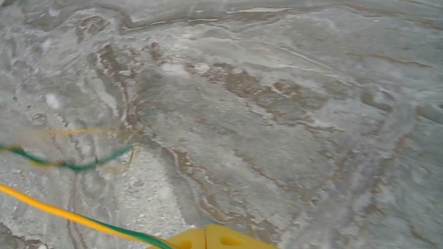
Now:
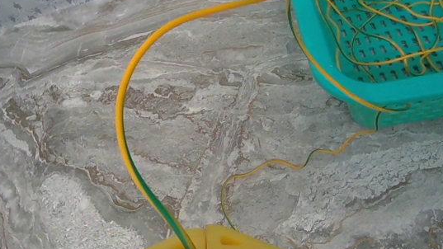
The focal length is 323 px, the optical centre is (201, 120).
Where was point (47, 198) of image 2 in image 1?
[125, 170]
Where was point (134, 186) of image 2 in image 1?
[226, 193]
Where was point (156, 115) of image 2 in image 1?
[270, 115]
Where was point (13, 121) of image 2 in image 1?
[105, 71]
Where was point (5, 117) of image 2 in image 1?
[98, 64]
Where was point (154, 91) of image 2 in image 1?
[273, 84]
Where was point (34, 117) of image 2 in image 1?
[128, 73]
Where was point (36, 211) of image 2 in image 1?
[111, 181]
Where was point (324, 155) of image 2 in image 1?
out of view
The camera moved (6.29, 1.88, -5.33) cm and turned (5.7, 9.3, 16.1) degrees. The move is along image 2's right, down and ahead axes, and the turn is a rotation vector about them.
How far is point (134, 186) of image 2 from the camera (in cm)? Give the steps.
Same point in image 1: (226, 193)
Lens distortion: small
Without the rotation = (226, 193) rotated by (-5.7, -9.3, -16.1) degrees = (198, 224)
Disparity in x = 198 - 134 = 64 px
Pixels from centre = 198 - 201 = -3 px
Depth = (focal length * move right - pixels from centre * move ahead) / disparity = (323 * 6.29 - (-3) * (-5.33)) / 64 = (2031.67 - 15.99) / 64 = 2015.68 / 64 = 31.5 cm
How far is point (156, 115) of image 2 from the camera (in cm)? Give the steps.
Same point in image 1: (270, 115)
Lens distortion: small
Without the rotation = (270, 115) rotated by (-5.7, -9.3, -16.1) degrees = (218, 135)
Disparity in x = 218 - 156 = 62 px
Pixels from centre = 218 - 201 = 17 px
Depth = (focal length * move right - pixels from centre * move ahead) / disparity = (323 * 6.29 - 17 * (-5.33)) / 62 = (2031.67 - (-90.61)) / 62 = 2122.28 / 62 = 34.2 cm
